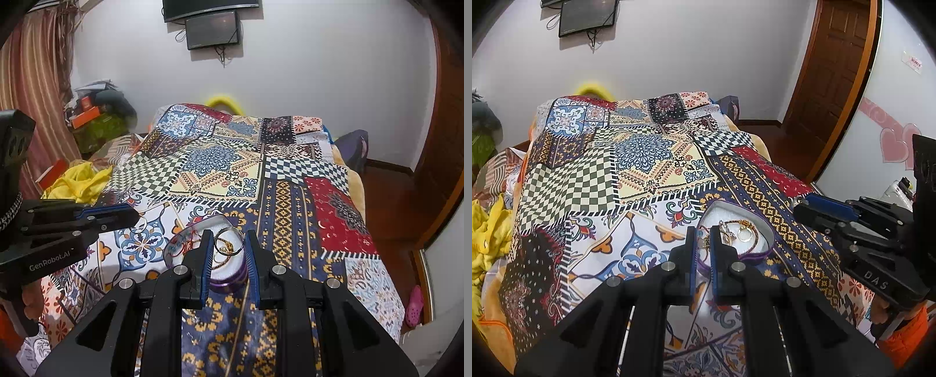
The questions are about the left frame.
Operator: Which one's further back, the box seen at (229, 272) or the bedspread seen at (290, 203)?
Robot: The bedspread.
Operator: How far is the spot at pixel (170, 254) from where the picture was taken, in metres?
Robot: 0.204 m.
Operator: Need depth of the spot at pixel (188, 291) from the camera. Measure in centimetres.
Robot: 6.8 cm.
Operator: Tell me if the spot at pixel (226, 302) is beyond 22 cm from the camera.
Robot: No.
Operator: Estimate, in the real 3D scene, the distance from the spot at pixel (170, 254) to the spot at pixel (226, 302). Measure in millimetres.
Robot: 89 mm.
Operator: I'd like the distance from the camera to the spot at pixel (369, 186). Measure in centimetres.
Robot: 116.6 cm.
